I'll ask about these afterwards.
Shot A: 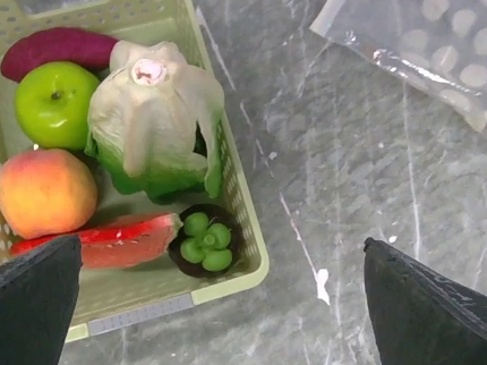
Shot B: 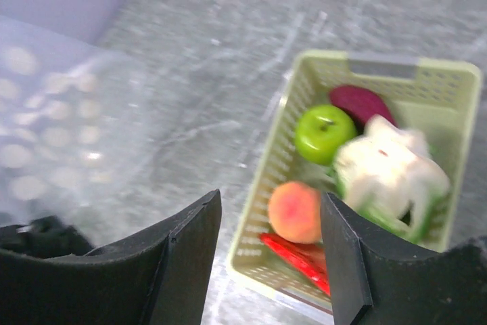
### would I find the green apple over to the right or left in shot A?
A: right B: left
B: left

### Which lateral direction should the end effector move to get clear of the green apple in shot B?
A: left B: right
A: left

